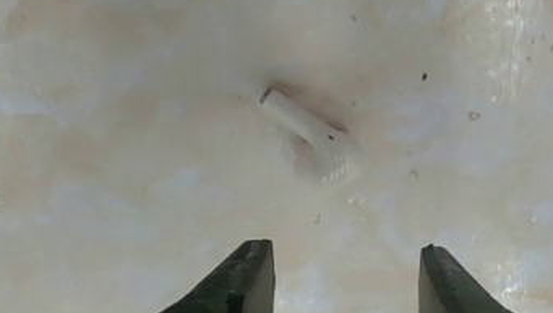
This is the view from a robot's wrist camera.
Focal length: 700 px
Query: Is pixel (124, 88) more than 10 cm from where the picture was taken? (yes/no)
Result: yes
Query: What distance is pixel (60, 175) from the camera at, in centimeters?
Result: 19.1
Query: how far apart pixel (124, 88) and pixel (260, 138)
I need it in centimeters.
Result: 3.7
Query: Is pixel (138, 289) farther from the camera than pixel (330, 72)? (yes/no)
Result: yes
